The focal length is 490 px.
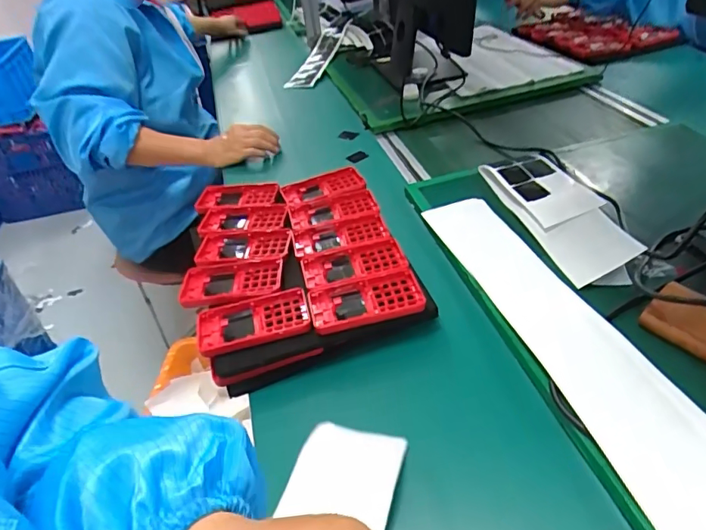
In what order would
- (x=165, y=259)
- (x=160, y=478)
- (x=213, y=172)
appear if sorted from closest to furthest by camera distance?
(x=160, y=478)
(x=213, y=172)
(x=165, y=259)

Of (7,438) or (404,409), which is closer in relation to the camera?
(7,438)

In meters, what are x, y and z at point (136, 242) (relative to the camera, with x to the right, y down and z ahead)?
(-0.498, -0.051, 1.136)

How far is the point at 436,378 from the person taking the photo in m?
0.550

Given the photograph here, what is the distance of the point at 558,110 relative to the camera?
1040 mm

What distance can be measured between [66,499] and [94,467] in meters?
0.015

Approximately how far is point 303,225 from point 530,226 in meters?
0.302

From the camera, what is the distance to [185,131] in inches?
42.26

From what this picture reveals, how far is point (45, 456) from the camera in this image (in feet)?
0.797

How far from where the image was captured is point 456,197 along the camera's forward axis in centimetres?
72.7

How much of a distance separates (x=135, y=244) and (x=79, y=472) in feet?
3.355

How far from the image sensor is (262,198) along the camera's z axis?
0.762 metres

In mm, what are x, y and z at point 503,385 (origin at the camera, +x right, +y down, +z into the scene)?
(166, 132, 543)

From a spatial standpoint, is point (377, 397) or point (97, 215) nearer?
point (377, 397)

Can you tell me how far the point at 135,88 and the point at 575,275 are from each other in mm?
902

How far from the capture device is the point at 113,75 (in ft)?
3.288

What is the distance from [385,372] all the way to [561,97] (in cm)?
78.9

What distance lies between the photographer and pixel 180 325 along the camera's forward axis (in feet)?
5.426

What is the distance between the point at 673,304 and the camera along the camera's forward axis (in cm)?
48.9

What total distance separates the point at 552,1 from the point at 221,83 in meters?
1.123

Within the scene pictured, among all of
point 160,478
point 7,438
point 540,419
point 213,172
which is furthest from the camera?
point 213,172

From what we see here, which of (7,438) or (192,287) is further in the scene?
(192,287)

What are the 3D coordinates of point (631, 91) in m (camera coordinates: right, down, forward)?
(0.666, -0.413, 1.181)
